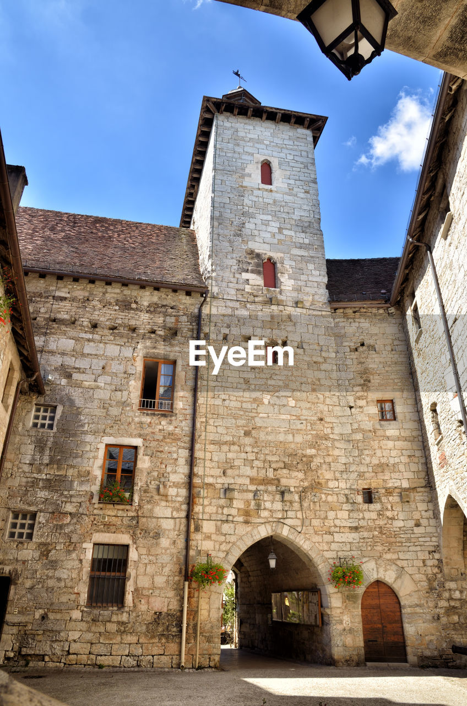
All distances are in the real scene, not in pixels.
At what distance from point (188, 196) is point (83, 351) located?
8.22 meters

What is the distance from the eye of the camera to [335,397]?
12008 mm

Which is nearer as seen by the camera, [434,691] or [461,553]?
[434,691]

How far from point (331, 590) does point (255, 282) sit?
7.19m

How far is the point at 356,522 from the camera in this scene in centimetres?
1078

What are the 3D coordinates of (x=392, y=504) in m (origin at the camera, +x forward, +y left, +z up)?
(10.95, -3.38, -3.23)

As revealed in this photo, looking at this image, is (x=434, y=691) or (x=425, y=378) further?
(x=425, y=378)

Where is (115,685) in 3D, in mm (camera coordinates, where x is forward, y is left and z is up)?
(7508, 1722, -4845)

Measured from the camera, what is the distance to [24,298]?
310 inches

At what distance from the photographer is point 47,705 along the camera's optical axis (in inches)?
61.6

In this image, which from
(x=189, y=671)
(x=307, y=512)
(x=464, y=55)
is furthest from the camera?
(x=307, y=512)

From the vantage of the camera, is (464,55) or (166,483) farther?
(166,483)

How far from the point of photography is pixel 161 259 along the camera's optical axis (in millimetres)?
13680

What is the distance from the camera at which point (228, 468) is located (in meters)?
10.8

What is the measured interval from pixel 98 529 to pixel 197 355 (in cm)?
422

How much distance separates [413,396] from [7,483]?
889cm

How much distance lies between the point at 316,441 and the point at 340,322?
3220 mm

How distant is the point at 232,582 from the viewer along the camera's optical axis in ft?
75.2

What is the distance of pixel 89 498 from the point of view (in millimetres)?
9961

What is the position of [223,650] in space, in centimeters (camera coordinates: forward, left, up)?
(1525, 29, -880)

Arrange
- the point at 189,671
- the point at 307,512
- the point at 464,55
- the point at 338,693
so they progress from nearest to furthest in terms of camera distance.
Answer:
1. the point at 464,55
2. the point at 338,693
3. the point at 189,671
4. the point at 307,512

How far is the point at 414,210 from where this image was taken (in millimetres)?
10375

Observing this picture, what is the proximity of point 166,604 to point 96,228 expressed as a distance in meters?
10.2
